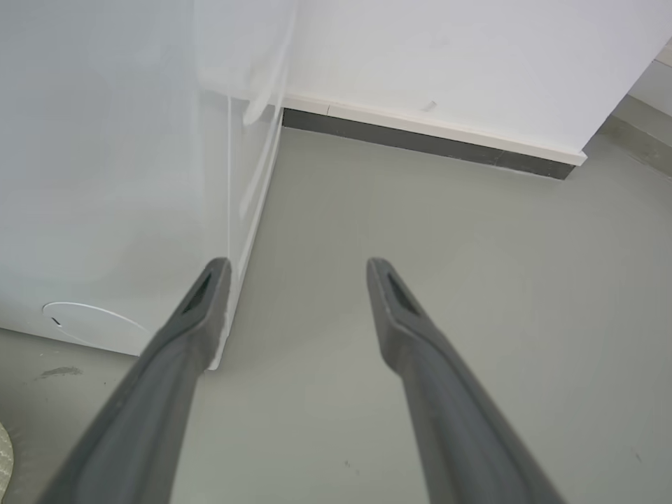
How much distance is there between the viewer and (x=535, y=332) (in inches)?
21.96

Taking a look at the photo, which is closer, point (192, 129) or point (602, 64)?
point (192, 129)

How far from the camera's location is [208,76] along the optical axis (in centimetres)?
14.8

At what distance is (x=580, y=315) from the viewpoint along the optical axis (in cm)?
59.9

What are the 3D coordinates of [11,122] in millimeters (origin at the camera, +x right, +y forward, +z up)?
(-157, 144, 63)

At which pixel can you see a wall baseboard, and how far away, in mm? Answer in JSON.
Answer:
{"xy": [428, 129], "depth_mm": 777}

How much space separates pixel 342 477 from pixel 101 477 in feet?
1.26

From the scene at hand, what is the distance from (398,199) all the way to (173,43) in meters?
0.61

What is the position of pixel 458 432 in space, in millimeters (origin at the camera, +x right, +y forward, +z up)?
(22, 65, -33)

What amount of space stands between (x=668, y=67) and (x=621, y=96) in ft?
2.16

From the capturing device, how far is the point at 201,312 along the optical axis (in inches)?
3.40

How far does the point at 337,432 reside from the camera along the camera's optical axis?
40.0 centimetres

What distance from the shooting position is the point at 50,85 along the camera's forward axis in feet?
0.43

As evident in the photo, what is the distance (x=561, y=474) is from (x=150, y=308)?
0.50 meters

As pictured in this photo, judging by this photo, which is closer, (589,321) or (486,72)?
(589,321)

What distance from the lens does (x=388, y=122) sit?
30.52 inches

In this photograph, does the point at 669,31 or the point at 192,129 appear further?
the point at 669,31

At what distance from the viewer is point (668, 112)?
115.6 centimetres
